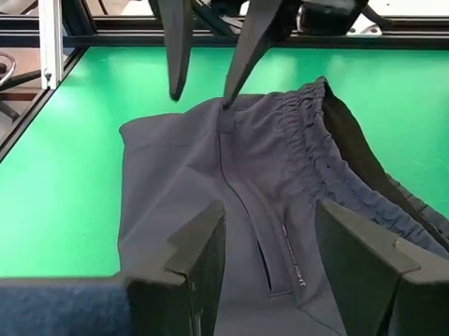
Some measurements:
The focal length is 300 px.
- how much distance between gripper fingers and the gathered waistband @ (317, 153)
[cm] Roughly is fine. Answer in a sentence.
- Distance from the claw tips to the gathered waistband @ (317, 153) is estimated at 14 cm.
